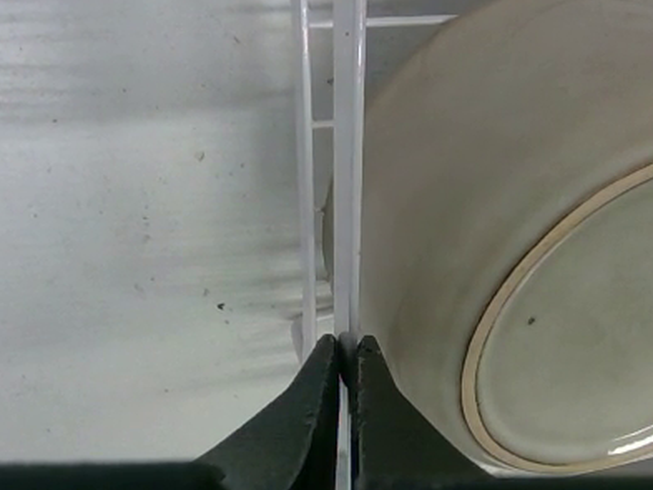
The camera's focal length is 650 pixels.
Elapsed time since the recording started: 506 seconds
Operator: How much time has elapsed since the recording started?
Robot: 506 seconds have elapsed since the recording started.
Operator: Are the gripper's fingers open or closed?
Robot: Closed, or nearly so
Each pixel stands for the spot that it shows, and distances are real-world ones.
Operator: Based on this photo, what's the distance between pixel (195,314) and pixel (37,88)?
Robot: 9.7 cm
Operator: Tell me the distance between the camera and pixel (147,148).
Robot: 21.4 cm
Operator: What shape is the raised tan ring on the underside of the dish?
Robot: Round
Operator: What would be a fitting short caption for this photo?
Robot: Gripper at a white wire rack
Operator: In this picture, how far from the camera is the bowl at (603,220)?
Robot: 13.1 cm
Operator: Judging from the image, how far is the bowl at (603,220) from pixel (12,173)?
Robot: 17.4 cm
